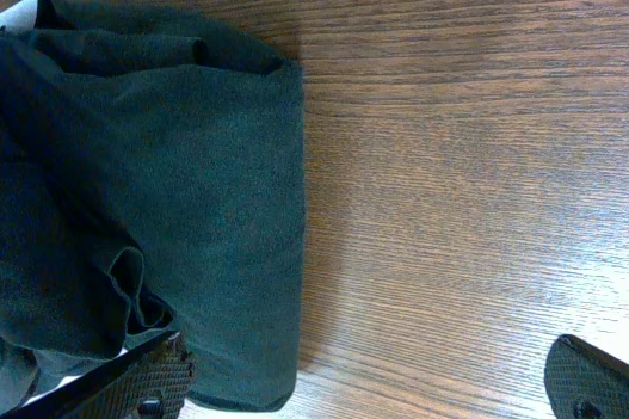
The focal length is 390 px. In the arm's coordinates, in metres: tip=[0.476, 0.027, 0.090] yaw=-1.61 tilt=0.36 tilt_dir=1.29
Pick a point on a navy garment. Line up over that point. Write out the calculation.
Navy garment: at (147, 146)
Spot straight below the gripper: (439, 220)
Error right in the image ≈ -0.117 m
Error up in the image ≈ 0.035 m
Image right, in the arm's axes = (cos(yaw), sin(yaw)) = (cos(-1.61), sin(-1.61)) = (-0.039, -0.999)
Image up, in the arm's axes = (-sin(yaw), cos(yaw)) = (0.999, -0.039)
Move = error right · image right + error up · image up = -0.117 · (-0.039, -0.999) + 0.035 · (0.999, -0.039) = (0.040, 0.116) m
Target = tip + move = (0.476, 0.027) + (0.040, 0.116) = (0.516, 0.143) m
Length of the move = √(0.040² + 0.116²) = 0.123 m
Lined up before moving (within 0.02 m)? 0.123 ≥ 0.02, so no
